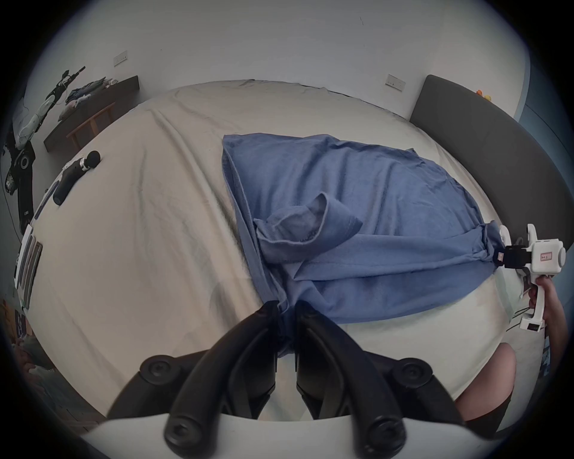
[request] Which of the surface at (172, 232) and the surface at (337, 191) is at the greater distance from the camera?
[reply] the surface at (337, 191)
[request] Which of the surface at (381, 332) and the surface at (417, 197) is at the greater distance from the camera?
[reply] the surface at (417, 197)
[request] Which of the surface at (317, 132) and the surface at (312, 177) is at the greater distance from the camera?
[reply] the surface at (317, 132)
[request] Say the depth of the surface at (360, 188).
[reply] roughly 23.0 cm
